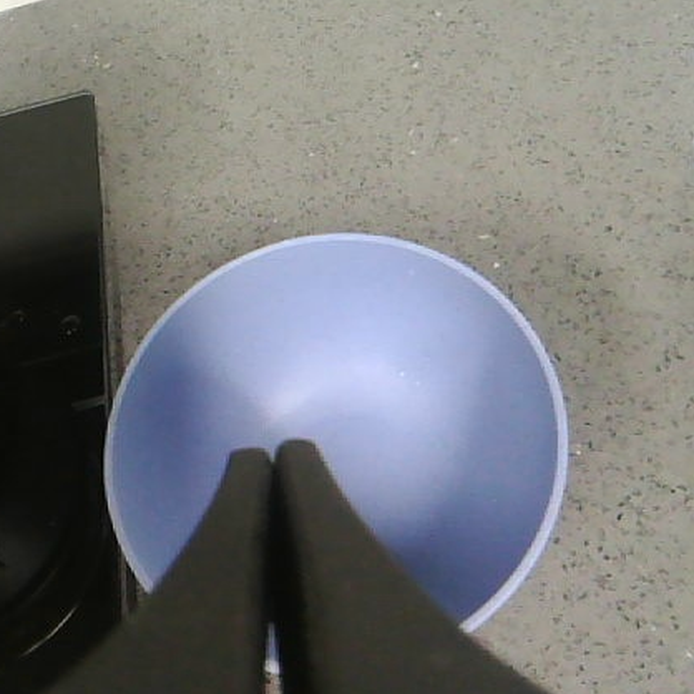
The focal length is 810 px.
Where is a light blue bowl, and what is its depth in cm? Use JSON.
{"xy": [367, 347], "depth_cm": 33.5}
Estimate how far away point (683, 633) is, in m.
0.28
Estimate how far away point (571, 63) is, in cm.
42.5
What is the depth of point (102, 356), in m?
0.38
